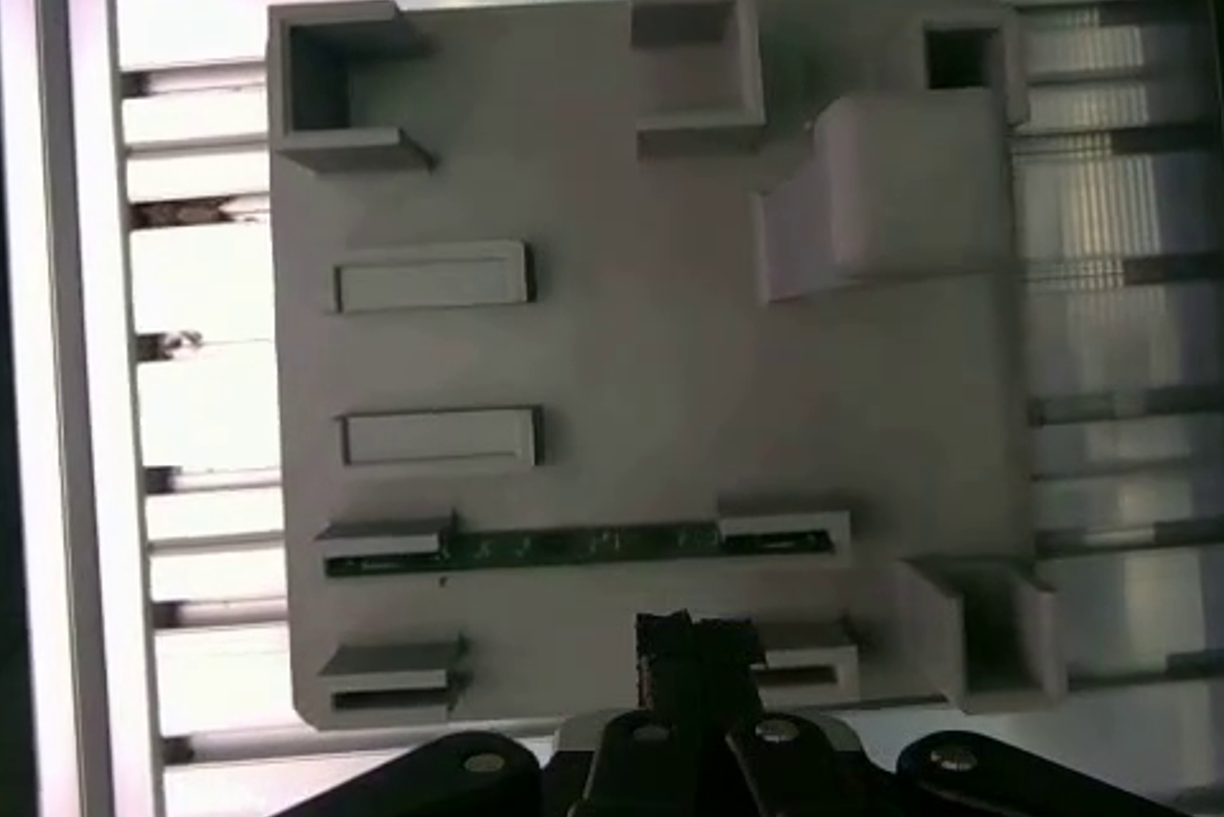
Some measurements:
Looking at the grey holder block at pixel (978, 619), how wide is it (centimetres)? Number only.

4.2

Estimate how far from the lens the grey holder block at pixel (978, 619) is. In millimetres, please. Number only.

276

